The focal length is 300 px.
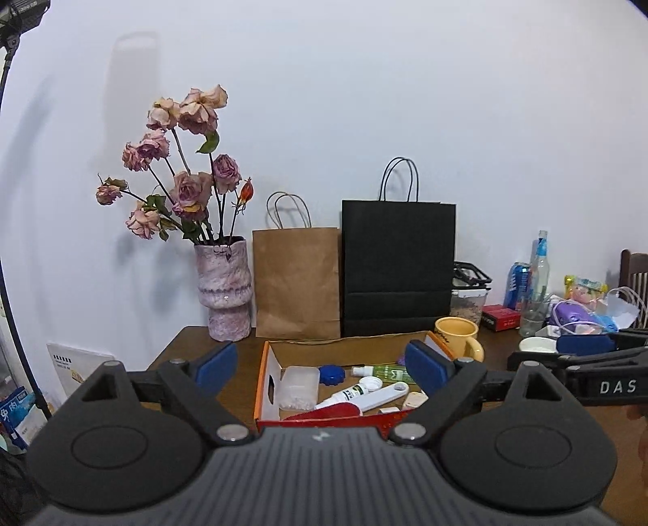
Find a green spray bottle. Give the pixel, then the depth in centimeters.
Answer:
(383, 370), 53.0 centimeters

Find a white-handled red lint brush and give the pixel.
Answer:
(365, 401)

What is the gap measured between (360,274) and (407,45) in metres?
0.624

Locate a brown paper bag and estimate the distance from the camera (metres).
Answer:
(296, 283), 0.706 metres

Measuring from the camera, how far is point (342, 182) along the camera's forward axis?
2.345 feet

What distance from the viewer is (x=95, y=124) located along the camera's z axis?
0.655m

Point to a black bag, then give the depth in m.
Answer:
[399,267], 0.652 m

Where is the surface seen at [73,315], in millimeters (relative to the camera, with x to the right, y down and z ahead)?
(-897, 165, 809)

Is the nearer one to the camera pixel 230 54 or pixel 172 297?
pixel 230 54

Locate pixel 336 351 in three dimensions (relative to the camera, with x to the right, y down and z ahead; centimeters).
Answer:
(2.8, 16.0, 57.9)

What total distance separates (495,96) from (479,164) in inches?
8.70

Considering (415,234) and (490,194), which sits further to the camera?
(490,194)

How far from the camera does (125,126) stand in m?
0.665

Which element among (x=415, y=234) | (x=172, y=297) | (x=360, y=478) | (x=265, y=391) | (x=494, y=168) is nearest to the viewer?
(x=360, y=478)

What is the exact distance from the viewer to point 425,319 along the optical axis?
2.216 feet

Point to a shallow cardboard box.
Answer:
(269,384)

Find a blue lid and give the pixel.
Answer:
[332,374]

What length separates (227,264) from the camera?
0.643 m

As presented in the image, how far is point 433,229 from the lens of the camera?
0.631 meters

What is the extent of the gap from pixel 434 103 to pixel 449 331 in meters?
0.569

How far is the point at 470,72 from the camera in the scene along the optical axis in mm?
632

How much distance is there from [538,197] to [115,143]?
1258 millimetres

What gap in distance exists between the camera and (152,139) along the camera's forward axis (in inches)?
17.67
